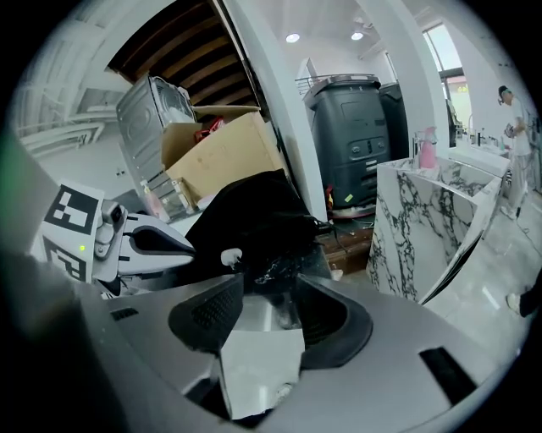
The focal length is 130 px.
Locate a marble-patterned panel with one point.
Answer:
[424, 229]

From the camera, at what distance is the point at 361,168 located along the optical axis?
76.0cm

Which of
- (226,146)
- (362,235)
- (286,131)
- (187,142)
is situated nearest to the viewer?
(226,146)

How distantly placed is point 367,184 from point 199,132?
127.0 cm

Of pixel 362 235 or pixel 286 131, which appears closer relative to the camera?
pixel 362 235

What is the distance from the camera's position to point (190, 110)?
35.78 inches

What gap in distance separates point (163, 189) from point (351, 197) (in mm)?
1463

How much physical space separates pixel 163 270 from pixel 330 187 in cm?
102.8

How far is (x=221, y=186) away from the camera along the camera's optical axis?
1.877ft

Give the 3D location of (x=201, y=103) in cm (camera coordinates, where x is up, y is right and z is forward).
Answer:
(165.5, -102.6, 141.5)

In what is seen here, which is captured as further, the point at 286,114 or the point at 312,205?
the point at 312,205

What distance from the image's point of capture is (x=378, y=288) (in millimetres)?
646

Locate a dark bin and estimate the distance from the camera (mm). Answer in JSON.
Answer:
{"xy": [356, 139], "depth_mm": 681}

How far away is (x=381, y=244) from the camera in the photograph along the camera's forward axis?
1.915 feet

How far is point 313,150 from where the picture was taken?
66.9 cm

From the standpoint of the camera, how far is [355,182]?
0.808m

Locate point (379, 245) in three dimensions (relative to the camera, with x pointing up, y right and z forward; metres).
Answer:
(-0.184, 0.637, 0.603)

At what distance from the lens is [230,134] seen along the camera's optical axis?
0.436 m

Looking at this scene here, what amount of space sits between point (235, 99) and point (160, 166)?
1.573 meters
